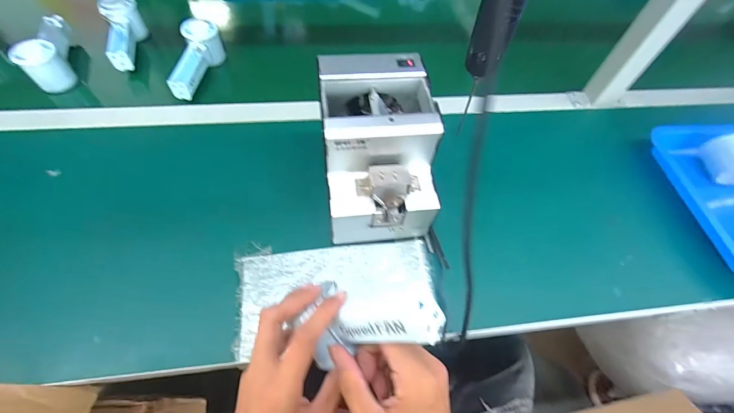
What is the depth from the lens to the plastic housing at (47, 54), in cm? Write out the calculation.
Opposite edges: (24, 40), (71, 88)
True size parallel to the image plane ≈ 10.9 cm
Size in the image = √((71 − 24)² + (88 − 40)²) = 67 px
Focal length ≈ 330 px
Distance = focal length × true size / size in the image = 330 × 10.9 / 67 = 53.7 cm
